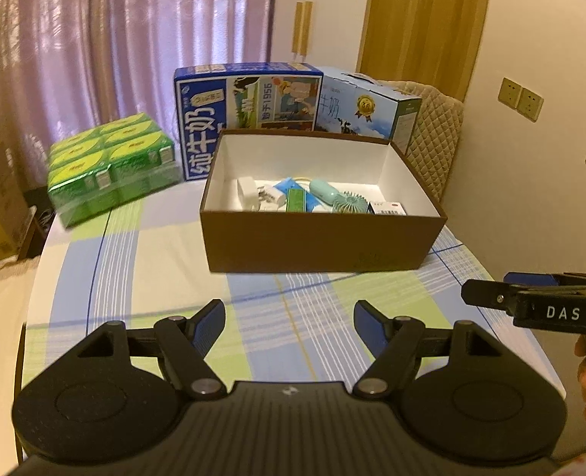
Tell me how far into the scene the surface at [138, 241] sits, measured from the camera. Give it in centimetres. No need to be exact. Roughly 43 cm.
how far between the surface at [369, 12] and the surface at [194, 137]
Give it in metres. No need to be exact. That's roughly 0.54 m.
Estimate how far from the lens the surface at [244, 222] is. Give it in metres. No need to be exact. I'd say 0.34 m.
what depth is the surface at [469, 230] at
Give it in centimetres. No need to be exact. 96 cm.
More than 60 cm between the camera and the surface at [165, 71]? yes
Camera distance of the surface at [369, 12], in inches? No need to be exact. I'd estimate 21 in.
